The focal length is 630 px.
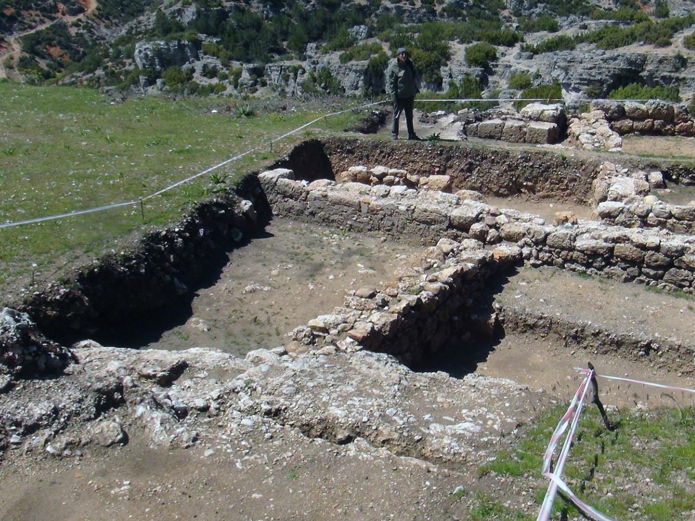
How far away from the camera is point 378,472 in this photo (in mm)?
5665

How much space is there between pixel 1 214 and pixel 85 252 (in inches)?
86.7

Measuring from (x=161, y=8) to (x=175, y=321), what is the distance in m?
56.4

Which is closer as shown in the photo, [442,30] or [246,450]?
[246,450]

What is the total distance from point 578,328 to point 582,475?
4.29 m

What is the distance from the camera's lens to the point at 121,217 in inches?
435

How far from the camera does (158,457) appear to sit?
596 centimetres

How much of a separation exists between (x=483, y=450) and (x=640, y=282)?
5794mm

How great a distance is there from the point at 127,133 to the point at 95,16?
179ft

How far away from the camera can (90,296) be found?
9249 mm

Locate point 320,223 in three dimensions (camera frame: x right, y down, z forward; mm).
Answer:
(-549, -776, 13206)

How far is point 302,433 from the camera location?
21.0ft

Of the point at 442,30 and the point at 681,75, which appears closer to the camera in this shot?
the point at 681,75

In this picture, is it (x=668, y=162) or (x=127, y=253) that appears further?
(x=668, y=162)

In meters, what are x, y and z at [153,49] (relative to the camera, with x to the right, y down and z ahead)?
(-13.96, -15.30, 46.54)

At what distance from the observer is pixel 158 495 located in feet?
18.0

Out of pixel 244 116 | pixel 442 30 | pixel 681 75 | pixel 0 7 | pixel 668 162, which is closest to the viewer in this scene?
pixel 668 162

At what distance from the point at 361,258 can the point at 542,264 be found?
3305mm

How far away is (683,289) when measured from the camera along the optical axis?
32.5 feet

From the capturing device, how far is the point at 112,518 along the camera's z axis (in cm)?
526

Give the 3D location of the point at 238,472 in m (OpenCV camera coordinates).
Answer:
(-0.96, 1.90, 5.75)

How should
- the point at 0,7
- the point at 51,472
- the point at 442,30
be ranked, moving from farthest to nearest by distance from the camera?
1. the point at 0,7
2. the point at 442,30
3. the point at 51,472

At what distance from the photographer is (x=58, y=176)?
12867mm
